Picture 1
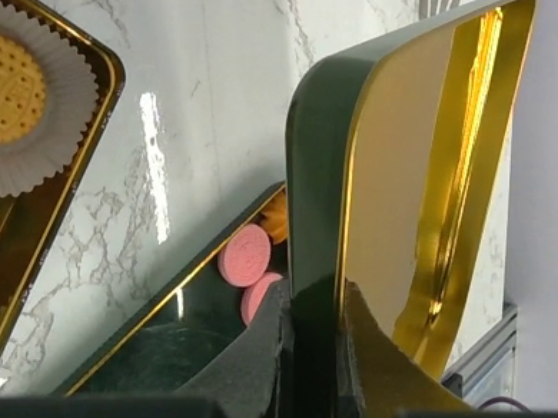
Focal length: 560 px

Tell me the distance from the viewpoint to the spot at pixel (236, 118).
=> 38.4 centimeters
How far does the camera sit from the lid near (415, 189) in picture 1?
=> 22.6 centimeters
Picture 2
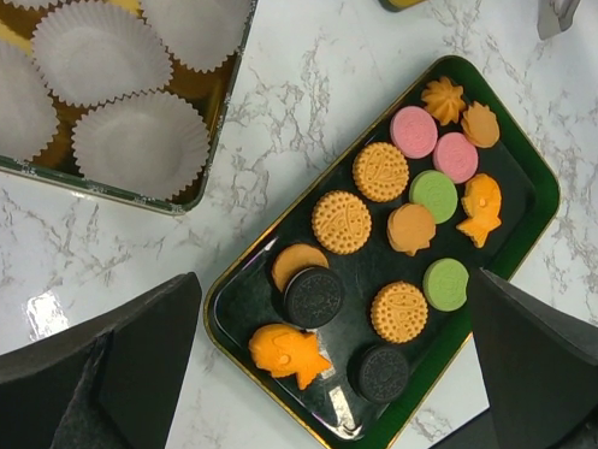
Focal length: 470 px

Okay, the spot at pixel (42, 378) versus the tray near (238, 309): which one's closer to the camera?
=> The spot at pixel (42, 378)
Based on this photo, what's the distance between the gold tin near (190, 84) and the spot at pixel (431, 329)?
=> 26.8 centimeters
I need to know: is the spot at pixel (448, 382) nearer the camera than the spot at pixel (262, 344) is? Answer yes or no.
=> No
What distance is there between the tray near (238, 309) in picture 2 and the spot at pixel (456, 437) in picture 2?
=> 22.1 centimeters
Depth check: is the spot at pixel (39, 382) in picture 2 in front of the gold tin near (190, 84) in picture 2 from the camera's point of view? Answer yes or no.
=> Yes
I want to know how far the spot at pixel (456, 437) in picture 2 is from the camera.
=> 39.5 centimeters
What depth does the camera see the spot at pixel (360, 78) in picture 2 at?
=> 39.2 centimeters
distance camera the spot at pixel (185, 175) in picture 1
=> 36.1 centimeters
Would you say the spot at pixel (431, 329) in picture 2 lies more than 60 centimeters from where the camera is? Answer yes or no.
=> No
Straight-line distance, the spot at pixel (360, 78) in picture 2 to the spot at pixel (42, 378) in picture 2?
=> 36.1 centimeters
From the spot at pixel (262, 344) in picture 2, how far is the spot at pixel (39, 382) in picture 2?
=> 26.3 centimeters
